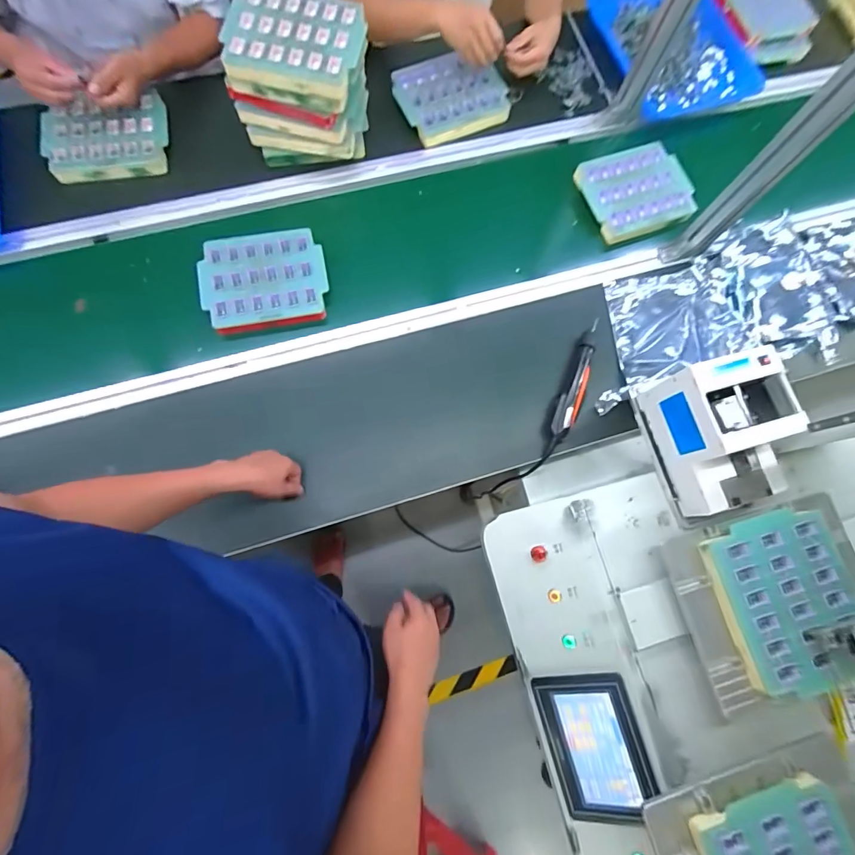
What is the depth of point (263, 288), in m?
0.81
